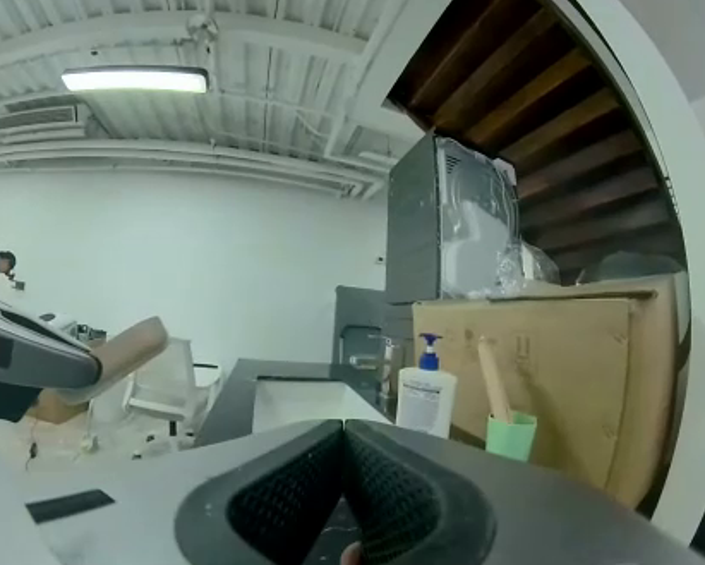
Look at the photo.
By what amount is the surface at [172, 165] deeper than the surface at [421, 191]?
1.12 m.
distance from camera to the surface at [537, 454]?
0.30 m.
From where this photo was taken, how far away is the surface at [494, 148]?
1.67 m.
